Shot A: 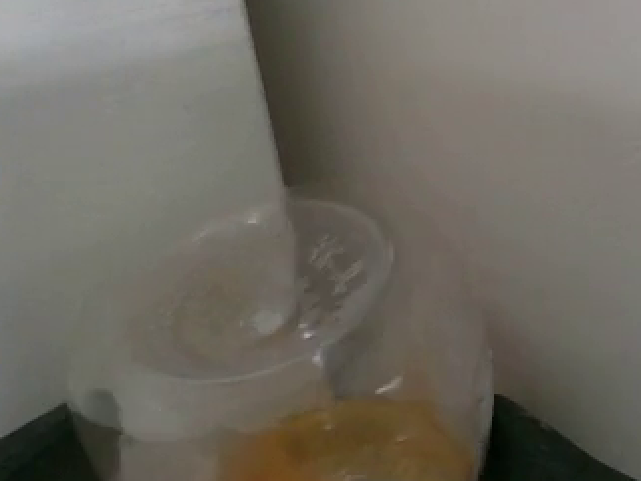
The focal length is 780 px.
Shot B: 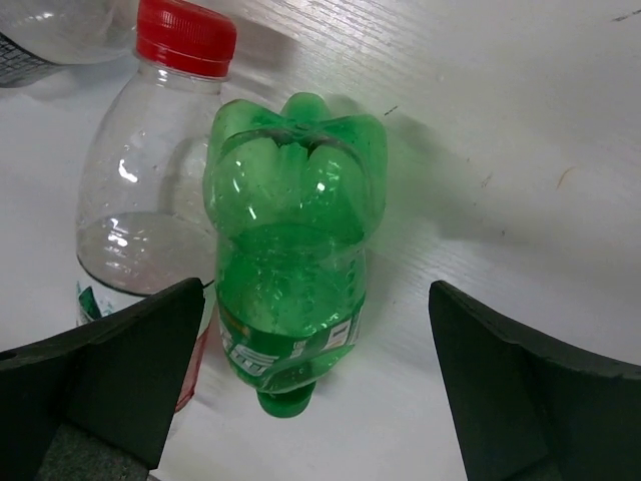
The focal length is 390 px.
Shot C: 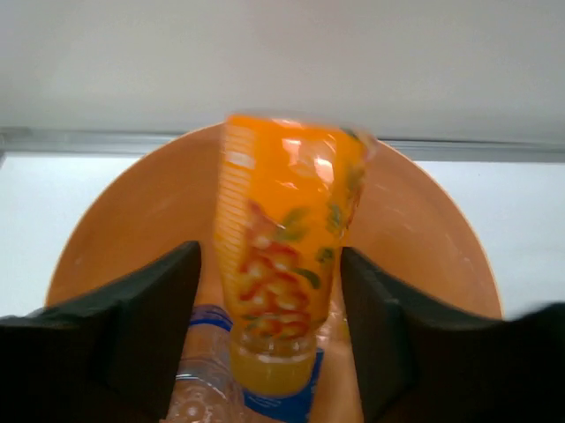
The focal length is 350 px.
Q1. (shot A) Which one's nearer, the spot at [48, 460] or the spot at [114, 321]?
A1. The spot at [48, 460].

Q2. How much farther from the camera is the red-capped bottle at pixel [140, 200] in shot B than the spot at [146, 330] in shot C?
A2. 0.059 m.

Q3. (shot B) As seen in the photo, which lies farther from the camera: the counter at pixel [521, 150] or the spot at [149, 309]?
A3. The counter at pixel [521, 150].

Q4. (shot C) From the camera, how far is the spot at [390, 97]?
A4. Roughly 0.480 m.

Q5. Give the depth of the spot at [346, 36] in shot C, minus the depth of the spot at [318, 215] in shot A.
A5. 0.258 m.

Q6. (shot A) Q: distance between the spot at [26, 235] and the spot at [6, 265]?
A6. Roughly 0.006 m.

